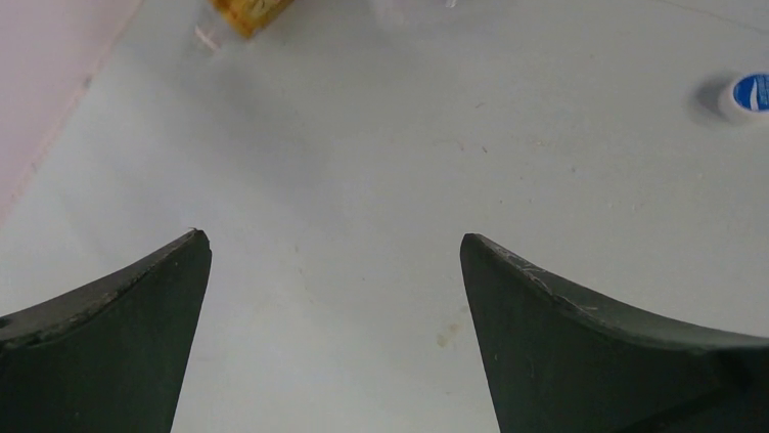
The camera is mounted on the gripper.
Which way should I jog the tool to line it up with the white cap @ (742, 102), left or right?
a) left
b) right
b

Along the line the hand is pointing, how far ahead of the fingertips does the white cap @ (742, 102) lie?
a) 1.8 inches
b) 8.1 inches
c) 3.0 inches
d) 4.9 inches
d

